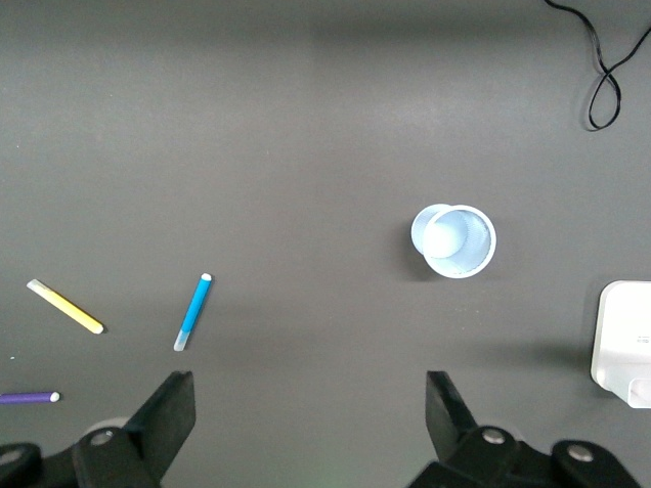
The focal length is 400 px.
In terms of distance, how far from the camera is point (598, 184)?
0.547 metres

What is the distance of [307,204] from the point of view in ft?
1.892

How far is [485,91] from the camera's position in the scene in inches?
21.09

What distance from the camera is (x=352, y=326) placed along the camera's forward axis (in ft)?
1.985

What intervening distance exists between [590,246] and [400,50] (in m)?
0.386

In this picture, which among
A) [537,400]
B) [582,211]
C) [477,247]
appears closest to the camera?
[477,247]

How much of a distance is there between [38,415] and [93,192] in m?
0.399

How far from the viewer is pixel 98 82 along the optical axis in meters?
0.565

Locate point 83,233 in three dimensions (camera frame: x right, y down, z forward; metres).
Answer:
(-0.371, -0.016, 0.605)

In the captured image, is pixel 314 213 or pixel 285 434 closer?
pixel 314 213

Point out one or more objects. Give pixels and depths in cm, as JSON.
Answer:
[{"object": "blue marker", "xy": [192, 311], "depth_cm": 60.8}, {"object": "blue cup", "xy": [456, 240], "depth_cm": 56.3}]

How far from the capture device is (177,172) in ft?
1.903

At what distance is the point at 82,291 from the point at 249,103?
0.393 meters

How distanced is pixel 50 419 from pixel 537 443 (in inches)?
31.64

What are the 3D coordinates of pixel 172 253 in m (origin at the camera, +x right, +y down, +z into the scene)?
(-0.233, 0.014, 0.603)

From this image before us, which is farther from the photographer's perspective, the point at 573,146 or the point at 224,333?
the point at 224,333

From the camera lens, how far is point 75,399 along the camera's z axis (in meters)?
0.656

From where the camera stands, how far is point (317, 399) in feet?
2.065
